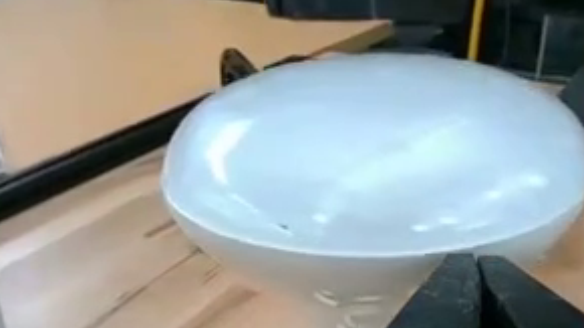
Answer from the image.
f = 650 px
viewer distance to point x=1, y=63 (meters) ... 0.81
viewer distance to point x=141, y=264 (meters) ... 0.40
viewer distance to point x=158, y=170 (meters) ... 0.51
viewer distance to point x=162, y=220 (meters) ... 0.44
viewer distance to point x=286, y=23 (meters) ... 0.96
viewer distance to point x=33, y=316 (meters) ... 0.36
